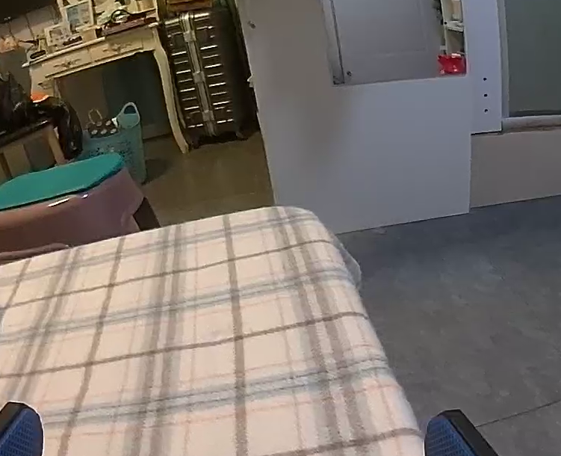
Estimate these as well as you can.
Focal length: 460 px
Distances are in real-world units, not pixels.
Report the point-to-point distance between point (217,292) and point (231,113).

Around 2.13 m.

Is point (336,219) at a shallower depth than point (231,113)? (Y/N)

Y.

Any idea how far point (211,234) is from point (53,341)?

Around 0.17 m.

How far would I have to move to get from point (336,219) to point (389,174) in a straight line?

Around 0.21 m.

